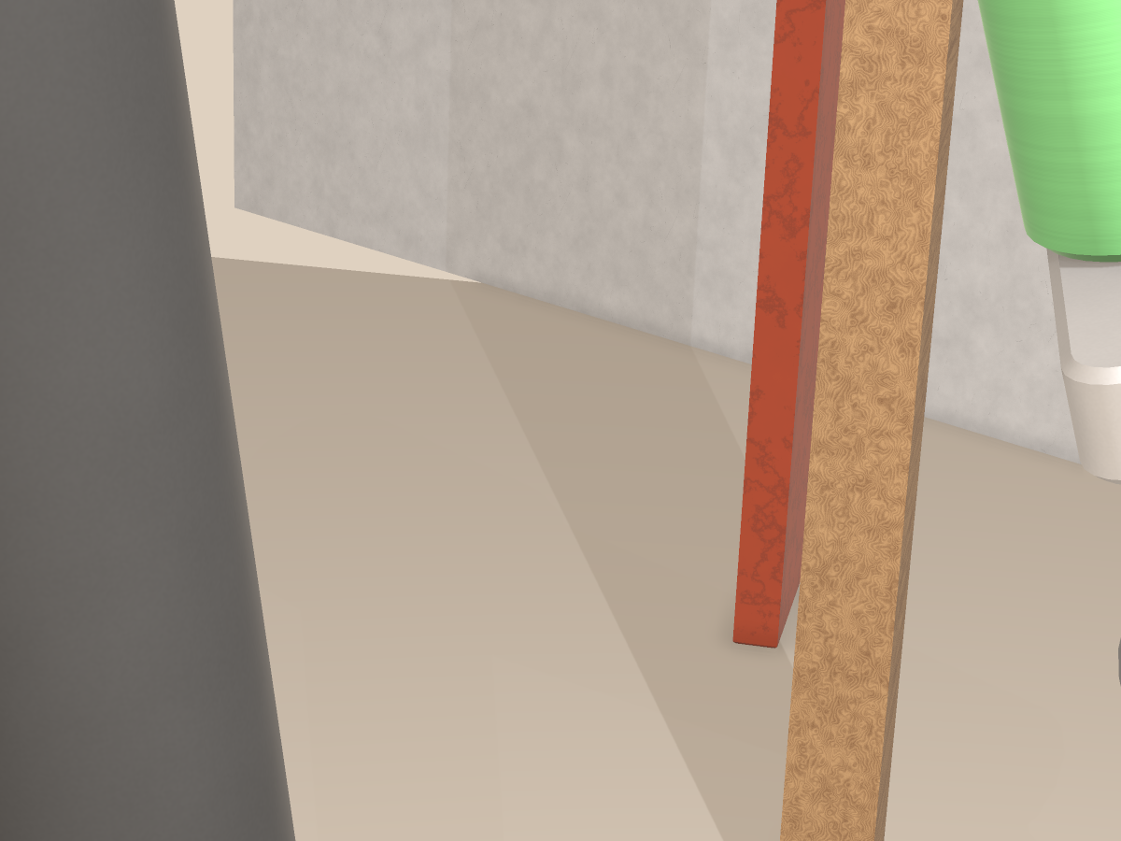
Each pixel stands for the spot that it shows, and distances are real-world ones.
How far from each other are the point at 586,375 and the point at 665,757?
5.526 feet

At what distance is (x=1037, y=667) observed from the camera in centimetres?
303.3

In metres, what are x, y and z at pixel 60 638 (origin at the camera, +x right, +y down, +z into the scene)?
(-0.067, 0.029, 0.291)

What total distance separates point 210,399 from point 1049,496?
11.643ft

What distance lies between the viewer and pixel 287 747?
8.887ft

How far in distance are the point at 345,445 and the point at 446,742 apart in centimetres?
119.1

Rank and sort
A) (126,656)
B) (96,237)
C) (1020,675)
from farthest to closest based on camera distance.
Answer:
1. (1020,675)
2. (126,656)
3. (96,237)

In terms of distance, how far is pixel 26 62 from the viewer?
26.3 centimetres

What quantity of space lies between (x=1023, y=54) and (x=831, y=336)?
1660 mm

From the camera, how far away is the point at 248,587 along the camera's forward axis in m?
0.315

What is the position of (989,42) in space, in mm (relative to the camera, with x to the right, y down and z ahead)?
(94, -82, 470)

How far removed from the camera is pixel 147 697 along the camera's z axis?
11.77 inches

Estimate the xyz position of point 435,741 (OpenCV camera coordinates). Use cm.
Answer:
(-15.8, 40.8, 274.0)

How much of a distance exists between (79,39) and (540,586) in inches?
118.03

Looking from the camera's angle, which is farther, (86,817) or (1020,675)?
(1020,675)

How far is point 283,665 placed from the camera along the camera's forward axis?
2941 mm

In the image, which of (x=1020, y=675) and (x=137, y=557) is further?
(x=1020, y=675)

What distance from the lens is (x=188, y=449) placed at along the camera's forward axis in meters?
0.295

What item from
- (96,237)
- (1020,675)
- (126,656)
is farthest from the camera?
(1020,675)

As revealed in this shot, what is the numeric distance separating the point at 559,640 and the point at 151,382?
9.157 ft

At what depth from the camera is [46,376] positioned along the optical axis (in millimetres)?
277

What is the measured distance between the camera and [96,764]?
0.299 meters
